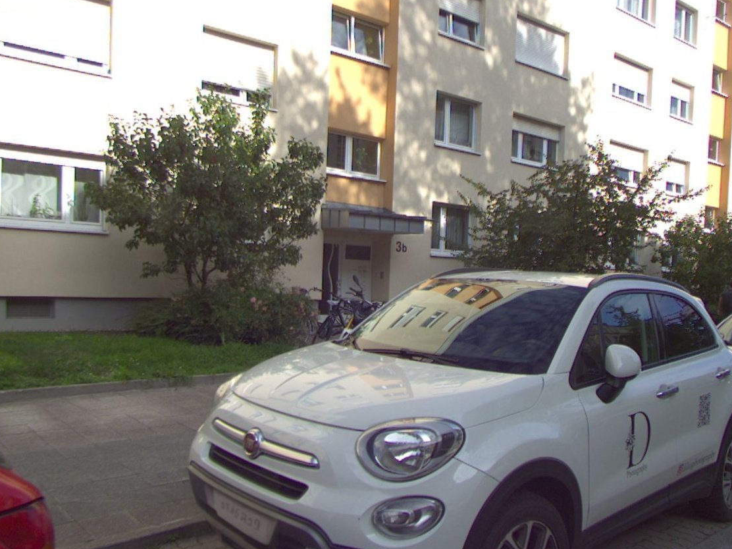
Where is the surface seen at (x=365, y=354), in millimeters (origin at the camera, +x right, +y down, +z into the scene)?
(-2, 388, 3261)

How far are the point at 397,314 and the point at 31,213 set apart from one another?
9.75 metres

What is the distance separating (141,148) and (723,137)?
2598 centimetres

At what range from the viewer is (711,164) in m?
26.2

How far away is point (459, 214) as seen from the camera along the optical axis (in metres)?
18.4

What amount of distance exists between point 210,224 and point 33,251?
3962 mm

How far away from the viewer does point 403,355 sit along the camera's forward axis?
10.9 ft

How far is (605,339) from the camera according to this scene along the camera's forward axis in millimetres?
3230

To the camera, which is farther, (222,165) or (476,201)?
(476,201)

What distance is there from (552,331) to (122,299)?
34.2 ft

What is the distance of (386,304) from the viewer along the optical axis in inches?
167

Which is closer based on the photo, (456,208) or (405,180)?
(405,180)

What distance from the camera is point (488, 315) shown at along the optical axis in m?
4.71

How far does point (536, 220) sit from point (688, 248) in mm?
9690

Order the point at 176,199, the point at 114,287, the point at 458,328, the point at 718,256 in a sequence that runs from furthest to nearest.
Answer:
1. the point at 718,256
2. the point at 114,287
3. the point at 176,199
4. the point at 458,328

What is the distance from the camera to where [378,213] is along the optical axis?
14.4 m

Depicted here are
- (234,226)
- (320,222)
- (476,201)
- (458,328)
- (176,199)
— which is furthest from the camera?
(476,201)

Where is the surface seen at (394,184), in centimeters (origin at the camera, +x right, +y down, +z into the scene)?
(69, -211, 1616)

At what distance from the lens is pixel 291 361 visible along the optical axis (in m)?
3.28

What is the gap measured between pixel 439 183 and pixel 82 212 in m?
8.81

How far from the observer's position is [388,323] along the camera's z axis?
4.29 m

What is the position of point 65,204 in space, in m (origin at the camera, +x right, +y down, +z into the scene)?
(-5.42, -1.21, 11.65)
